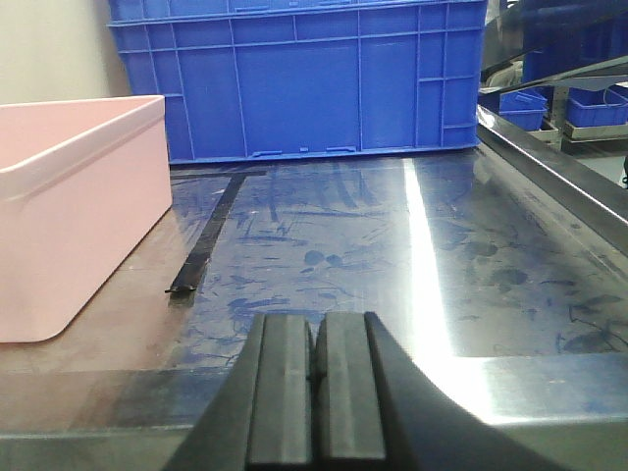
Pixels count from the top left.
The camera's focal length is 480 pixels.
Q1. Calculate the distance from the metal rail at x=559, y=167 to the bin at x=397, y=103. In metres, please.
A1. approx. 0.182 meters

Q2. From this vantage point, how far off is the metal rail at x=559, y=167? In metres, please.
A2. approx. 0.433 meters

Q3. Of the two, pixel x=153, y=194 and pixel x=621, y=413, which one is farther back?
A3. pixel x=153, y=194

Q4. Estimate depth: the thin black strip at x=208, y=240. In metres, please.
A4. approx. 0.383 meters

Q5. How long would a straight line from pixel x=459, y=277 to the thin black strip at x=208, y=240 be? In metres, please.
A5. approx. 0.191 meters

